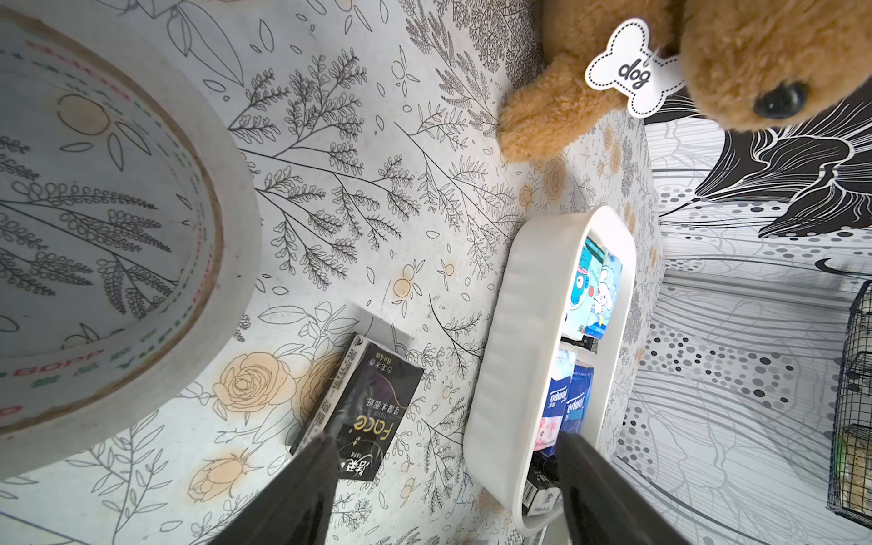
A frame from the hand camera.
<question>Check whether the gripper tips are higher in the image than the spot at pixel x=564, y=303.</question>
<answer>no</answer>
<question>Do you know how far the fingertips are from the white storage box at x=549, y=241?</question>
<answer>around 17.7 cm</answer>
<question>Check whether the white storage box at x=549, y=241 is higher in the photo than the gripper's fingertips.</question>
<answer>yes</answer>
